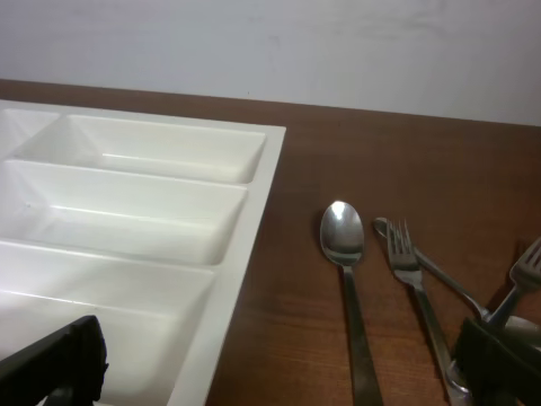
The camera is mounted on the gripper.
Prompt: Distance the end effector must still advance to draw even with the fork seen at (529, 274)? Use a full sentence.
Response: The forward distance from the fingertips along the gripper's axis to the fork seen at (529, 274) is 19.5 centimeters.

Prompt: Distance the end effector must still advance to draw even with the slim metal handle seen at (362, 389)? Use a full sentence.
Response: The forward distance from the fingertips along the gripper's axis to the slim metal handle seen at (362, 389) is 9.4 centimeters.

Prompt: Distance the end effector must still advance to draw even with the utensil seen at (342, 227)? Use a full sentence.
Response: The forward distance from the fingertips along the gripper's axis to the utensil seen at (342, 227) is 22.1 centimeters.

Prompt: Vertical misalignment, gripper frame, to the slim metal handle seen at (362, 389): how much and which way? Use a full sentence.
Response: In the end effector frame, the vertical misalignment between the approach axis and the slim metal handle seen at (362, 389) is 14.0 centimeters down.

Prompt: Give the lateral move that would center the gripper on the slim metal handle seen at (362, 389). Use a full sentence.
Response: The lateral move that lines the hand up with the slim metal handle seen at (362, 389) is 5.4 centimeters to the right.

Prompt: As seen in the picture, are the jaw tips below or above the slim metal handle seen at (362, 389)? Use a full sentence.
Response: The jaw tips appear above the slim metal handle seen at (362, 389) in the picture.

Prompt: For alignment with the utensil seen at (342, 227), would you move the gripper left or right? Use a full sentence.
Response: The utensil seen at (342, 227) is positioned to the gripper's right.

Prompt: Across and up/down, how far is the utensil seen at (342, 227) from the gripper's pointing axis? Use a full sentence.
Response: It's 5.5 centimeters to the right and 8.8 centimeters down in the gripper's frame.

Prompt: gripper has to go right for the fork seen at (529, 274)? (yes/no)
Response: Yes.

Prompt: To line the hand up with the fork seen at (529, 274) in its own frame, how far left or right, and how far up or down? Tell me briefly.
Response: Shift 21.9 centimeters to the right and 12.1 centimeters down.

